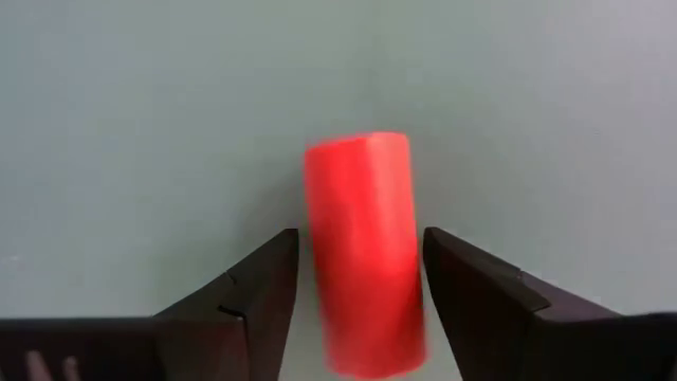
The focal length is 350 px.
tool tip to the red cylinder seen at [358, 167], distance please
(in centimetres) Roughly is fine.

Roughly 3 centimetres.

